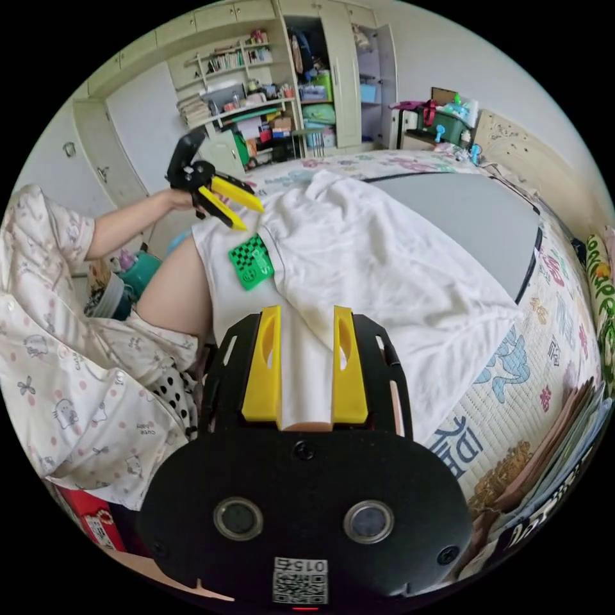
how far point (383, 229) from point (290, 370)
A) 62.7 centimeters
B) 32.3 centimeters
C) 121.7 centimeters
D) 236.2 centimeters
B
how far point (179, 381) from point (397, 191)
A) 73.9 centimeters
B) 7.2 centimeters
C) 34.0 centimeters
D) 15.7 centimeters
A
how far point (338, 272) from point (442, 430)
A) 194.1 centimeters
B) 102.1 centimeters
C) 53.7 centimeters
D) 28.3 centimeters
D
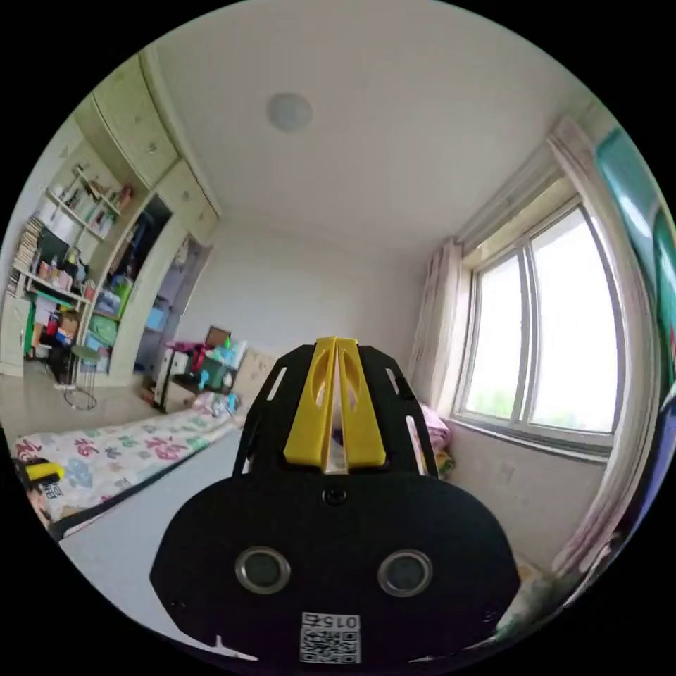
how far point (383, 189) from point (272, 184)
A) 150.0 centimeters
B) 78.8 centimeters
A
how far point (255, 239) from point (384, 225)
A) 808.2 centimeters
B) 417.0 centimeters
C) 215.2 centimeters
C
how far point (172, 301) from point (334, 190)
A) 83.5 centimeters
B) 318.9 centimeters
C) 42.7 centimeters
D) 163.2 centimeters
B
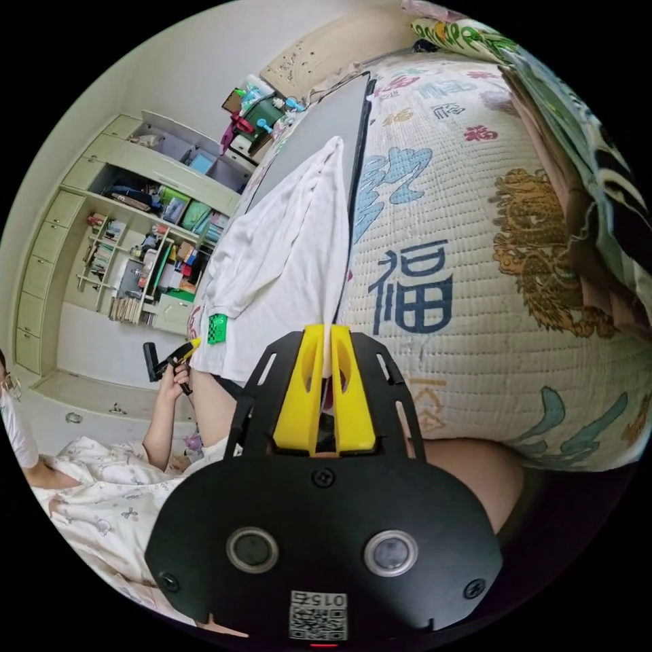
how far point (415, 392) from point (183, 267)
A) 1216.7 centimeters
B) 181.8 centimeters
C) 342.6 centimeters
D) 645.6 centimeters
C
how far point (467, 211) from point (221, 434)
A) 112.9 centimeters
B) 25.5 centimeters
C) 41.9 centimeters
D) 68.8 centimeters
D
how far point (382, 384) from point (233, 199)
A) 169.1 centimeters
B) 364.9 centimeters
B
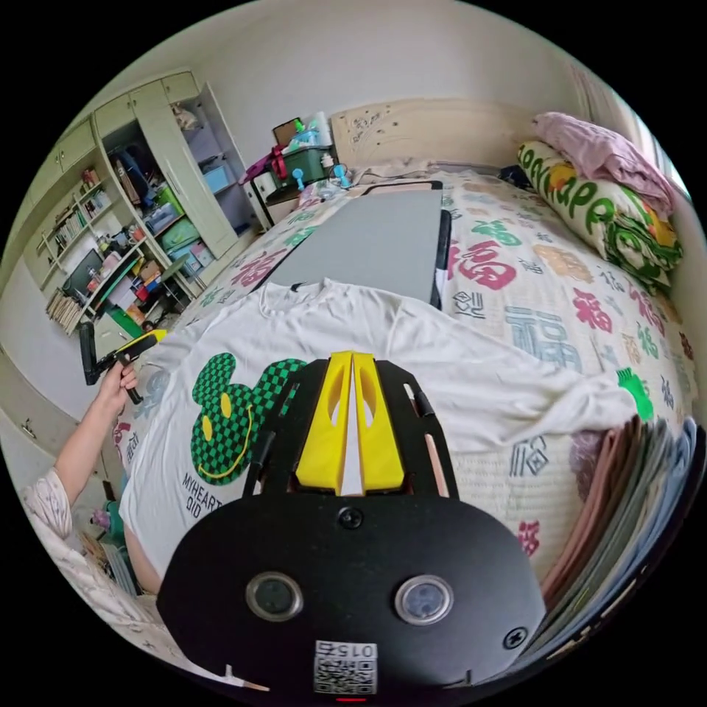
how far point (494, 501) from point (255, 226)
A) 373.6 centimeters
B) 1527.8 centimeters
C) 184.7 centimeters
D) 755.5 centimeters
A
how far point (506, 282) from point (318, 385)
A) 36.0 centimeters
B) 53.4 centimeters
B
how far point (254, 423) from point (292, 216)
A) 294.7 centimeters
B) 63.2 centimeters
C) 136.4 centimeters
C
